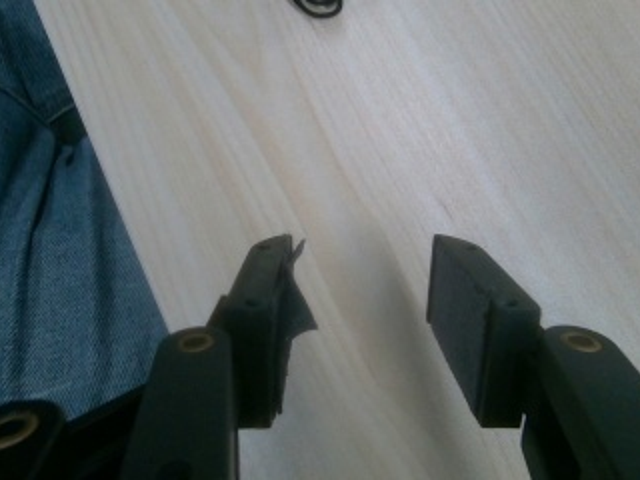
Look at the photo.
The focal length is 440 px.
* **camera-to-pixel [179, 257] distance:** 5.6 inches
* **far object pixel [615, 273] vs pixel [515, 357]:** pixel [615, 273]
* **pixel [263, 453]–pixel [615, 273] distance:** 4.8 inches
* **farther object (pixel [515, 45] | pixel [169, 355]):** pixel [515, 45]
